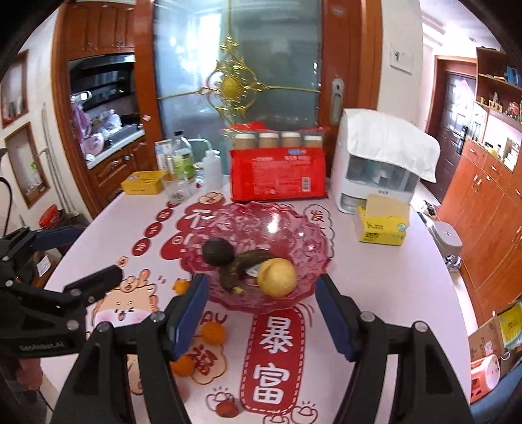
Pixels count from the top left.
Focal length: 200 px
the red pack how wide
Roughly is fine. about 15 cm
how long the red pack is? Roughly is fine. about 27 cm
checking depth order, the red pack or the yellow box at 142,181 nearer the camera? the red pack
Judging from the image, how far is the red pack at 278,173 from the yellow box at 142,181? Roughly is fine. about 49 cm
